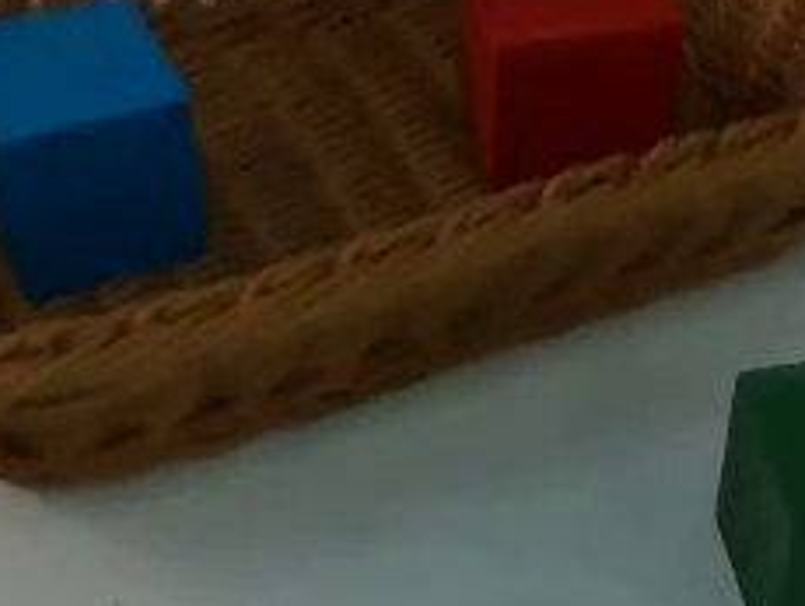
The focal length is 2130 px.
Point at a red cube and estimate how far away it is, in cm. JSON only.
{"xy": [565, 5], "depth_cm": 54.2}
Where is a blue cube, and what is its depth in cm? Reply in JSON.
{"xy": [75, 99], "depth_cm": 51.8}
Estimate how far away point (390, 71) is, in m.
0.610
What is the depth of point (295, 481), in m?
0.524
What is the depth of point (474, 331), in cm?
53.4
